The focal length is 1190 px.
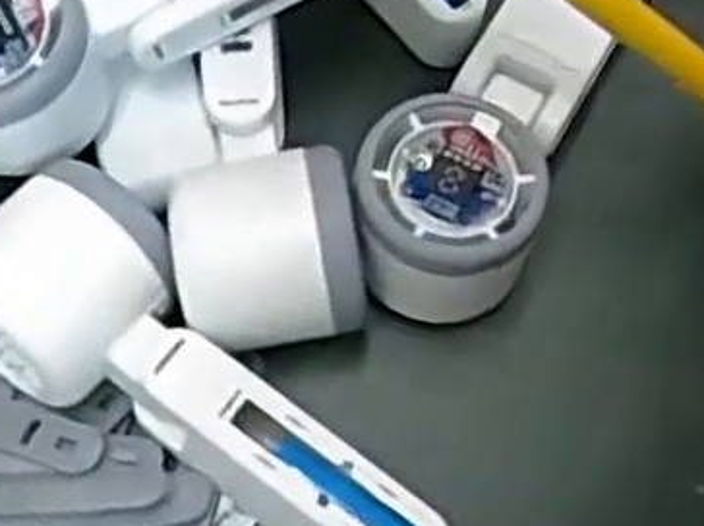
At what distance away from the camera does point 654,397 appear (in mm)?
389

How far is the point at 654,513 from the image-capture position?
0.38 m

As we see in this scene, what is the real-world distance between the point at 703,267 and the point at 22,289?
0.22m

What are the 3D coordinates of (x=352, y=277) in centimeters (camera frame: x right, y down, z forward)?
(0.0, 0.4, 36.4)

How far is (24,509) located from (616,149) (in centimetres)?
22.5

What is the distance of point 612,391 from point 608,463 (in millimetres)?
23

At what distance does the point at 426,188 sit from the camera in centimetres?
35.6

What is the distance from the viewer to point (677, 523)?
0.37 metres

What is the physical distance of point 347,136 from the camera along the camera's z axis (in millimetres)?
425

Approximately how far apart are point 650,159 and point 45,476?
22.6cm

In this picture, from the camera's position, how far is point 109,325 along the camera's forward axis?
0.36m

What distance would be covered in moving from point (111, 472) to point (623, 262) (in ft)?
0.59

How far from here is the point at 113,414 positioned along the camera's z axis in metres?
0.38

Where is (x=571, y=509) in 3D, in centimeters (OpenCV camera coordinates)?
(6.9, 7.6, 37.9)

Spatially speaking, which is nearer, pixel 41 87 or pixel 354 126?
pixel 41 87

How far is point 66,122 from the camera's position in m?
0.38

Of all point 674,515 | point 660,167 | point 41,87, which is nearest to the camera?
point 41,87

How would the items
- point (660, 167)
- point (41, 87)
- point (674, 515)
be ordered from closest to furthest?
point (41, 87), point (674, 515), point (660, 167)

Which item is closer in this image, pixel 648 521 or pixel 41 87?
pixel 41 87

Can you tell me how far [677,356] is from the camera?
0.39 metres

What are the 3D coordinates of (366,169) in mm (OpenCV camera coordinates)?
(4, -28, 353)
